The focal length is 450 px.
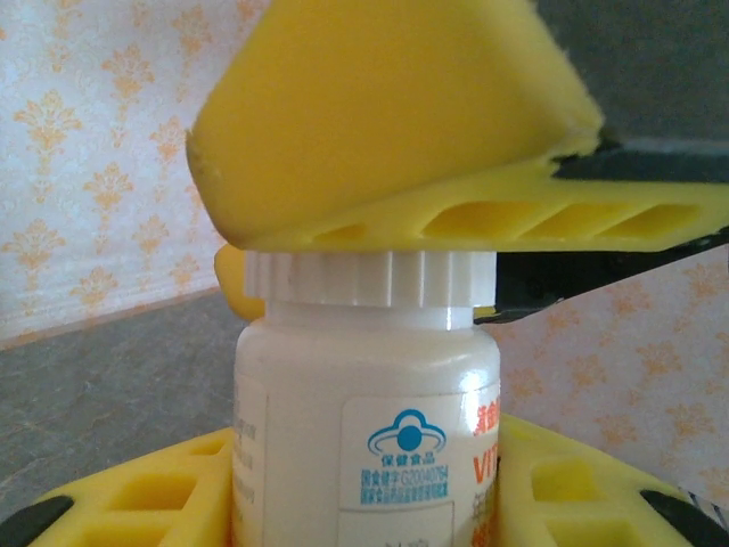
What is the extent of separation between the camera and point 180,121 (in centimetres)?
54.2

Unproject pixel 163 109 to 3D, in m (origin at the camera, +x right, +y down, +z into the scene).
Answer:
(-0.226, -0.190, 0.514)

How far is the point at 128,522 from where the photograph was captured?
0.188ft

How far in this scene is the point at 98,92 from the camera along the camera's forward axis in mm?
440

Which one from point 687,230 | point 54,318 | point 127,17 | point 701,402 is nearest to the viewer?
point 687,230

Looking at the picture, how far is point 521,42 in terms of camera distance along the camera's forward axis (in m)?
0.036

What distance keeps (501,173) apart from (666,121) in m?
0.014

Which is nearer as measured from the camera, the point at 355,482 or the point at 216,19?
the point at 355,482

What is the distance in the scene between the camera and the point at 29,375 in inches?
16.41

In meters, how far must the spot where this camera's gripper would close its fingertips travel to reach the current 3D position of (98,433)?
0.381

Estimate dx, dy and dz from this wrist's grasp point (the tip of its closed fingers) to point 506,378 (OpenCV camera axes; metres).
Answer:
(0.233, 0.131, 0.616)

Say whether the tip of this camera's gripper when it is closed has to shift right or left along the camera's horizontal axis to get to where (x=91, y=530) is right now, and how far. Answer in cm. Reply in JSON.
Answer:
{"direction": "left", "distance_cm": 3.5}

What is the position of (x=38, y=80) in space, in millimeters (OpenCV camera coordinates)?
(-282, -171, 390)

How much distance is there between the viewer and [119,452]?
0.372m

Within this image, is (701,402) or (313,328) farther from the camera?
(701,402)

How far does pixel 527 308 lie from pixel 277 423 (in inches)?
3.09

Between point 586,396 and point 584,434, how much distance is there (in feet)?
0.201

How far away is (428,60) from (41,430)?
449 mm

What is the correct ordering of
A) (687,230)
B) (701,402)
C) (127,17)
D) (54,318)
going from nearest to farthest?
(687,230), (127,17), (54,318), (701,402)

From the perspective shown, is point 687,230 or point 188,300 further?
point 188,300

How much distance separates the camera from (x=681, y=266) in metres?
0.593

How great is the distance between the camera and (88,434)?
378 millimetres

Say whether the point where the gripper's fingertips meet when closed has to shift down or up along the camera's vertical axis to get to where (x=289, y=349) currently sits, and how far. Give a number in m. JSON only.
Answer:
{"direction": "up", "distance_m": 0.025}

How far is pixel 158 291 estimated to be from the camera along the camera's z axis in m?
0.628

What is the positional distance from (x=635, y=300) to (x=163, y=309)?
653mm

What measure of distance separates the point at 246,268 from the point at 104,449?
0.384m

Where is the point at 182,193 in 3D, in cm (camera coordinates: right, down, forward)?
(-23.4, -10.8, 59.4)
